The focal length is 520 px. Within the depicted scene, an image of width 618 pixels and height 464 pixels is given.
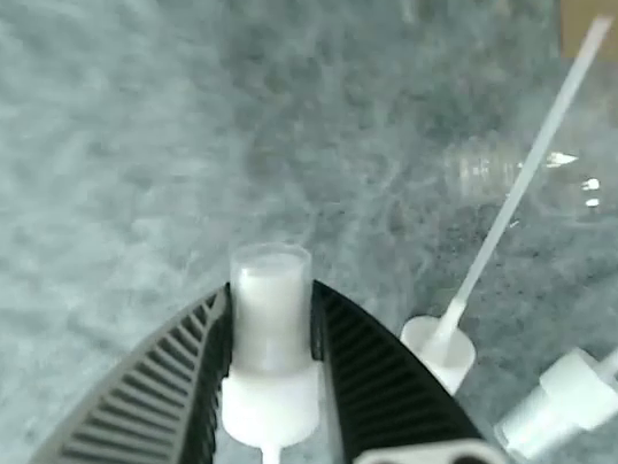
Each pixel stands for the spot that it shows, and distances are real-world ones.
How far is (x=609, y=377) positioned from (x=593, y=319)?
0.063 ft

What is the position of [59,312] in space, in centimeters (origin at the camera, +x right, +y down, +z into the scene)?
(-8.6, 2.8, 17.8)

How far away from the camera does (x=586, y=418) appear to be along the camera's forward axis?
0.17 metres

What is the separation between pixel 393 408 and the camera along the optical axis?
0.09 m

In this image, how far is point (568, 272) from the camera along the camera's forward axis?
17.1 centimetres

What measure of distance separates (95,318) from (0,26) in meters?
0.10

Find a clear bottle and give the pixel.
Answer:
(533, 177)

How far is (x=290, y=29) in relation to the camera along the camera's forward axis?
0.15 metres

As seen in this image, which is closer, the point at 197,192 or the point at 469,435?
the point at 469,435

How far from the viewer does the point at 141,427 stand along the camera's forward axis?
86 millimetres

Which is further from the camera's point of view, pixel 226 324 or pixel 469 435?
pixel 226 324

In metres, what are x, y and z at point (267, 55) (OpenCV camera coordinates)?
(-0.012, -0.051, 0.152)

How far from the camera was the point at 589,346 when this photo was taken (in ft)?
0.59

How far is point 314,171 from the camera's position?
162 mm

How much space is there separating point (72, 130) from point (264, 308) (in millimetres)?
86

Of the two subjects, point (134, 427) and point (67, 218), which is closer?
point (134, 427)

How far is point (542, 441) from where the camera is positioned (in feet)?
0.60

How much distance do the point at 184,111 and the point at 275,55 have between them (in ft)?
0.10
